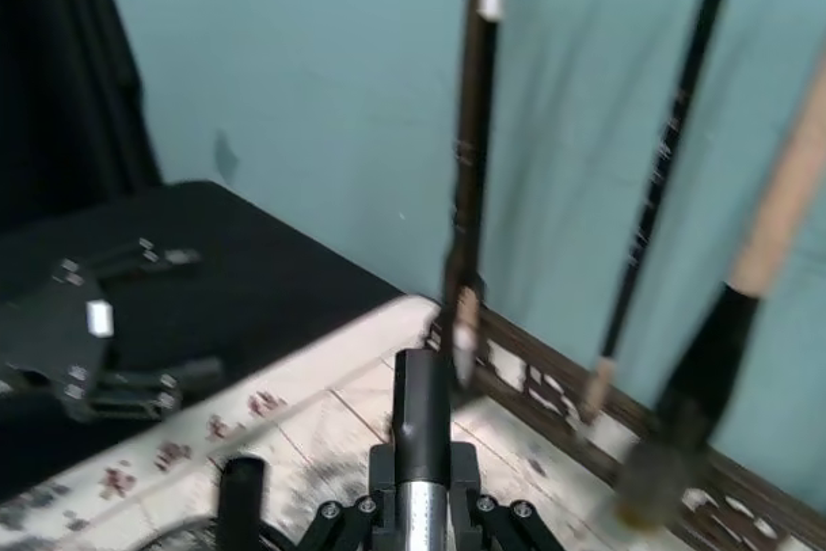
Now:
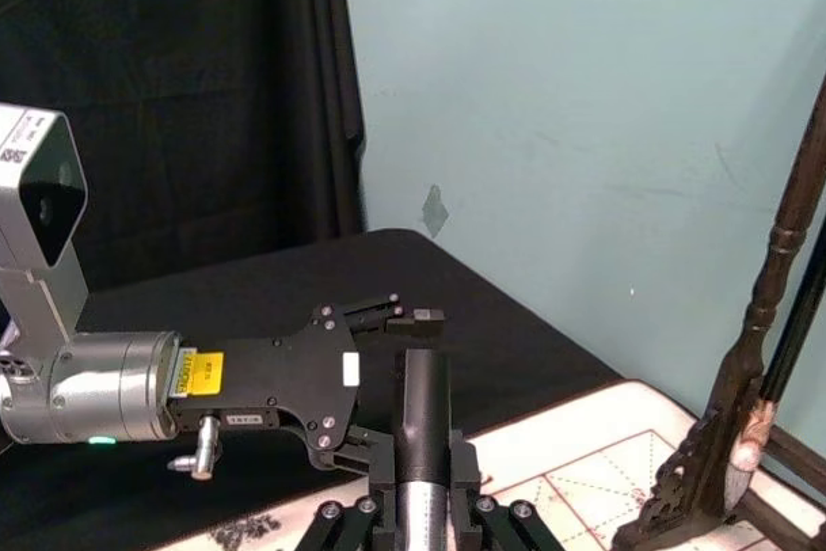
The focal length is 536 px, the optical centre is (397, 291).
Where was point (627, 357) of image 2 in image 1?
[408, 275]
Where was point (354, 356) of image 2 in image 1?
[101, 305]
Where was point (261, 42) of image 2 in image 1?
out of view
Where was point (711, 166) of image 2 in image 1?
[441, 93]
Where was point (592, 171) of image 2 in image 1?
[352, 105]
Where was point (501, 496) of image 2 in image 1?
[292, 415]
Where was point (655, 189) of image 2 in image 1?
[404, 117]
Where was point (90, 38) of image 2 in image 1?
out of view
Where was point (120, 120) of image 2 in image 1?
out of view
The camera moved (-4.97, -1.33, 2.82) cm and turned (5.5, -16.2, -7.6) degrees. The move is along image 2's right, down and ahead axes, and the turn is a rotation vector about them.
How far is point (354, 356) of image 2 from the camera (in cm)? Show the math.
In image 1: (101, 305)
Lens distortion: small
With the camera's turn undone = (101, 305) rotated by (-5.5, 16.2, 7.6) degrees = (273, 327)
Shift in x = 273 - 354 = -81 px
Pixels from centre = 273 - 397 = -124 px
Depth = (focal length * move right - pixels from centre * move ahead) / shift = (536 * (-4.97) - (-124) * 2.82) / (-81) = (-2663.92 - (-349.68)) / (-81) = -2314.24 / (-81) = 28.6 cm
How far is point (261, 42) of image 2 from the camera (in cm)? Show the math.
In image 1: out of view, so can't triangulate
Depth by eye: about 81.4 cm
